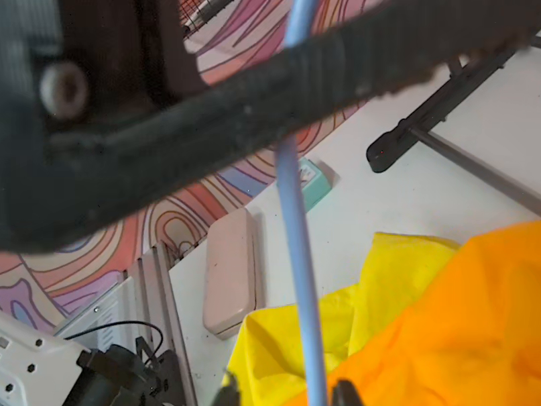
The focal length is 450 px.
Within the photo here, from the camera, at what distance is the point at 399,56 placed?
5.8cm

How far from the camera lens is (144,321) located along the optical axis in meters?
0.657

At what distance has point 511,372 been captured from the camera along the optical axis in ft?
0.620

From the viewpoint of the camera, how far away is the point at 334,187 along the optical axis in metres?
0.613

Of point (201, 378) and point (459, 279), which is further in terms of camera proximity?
point (201, 378)

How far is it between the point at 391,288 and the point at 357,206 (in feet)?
0.813

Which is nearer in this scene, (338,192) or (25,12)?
(25,12)

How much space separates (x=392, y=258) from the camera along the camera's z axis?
34.2 cm

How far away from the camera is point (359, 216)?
0.556 meters

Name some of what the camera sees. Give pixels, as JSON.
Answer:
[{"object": "pale blue hanger", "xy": [302, 305]}]

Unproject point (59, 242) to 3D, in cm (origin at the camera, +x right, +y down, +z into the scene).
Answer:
(-2.9, 0.5, 6.6)

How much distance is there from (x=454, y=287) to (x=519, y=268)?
34mm

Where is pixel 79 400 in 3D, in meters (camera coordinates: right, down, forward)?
(-0.164, 0.156, 0.416)

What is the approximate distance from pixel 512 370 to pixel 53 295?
71.5 centimetres

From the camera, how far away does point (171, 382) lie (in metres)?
0.561

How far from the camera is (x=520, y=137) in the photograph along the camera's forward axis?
49.1 centimetres

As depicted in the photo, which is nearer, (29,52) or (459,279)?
(29,52)
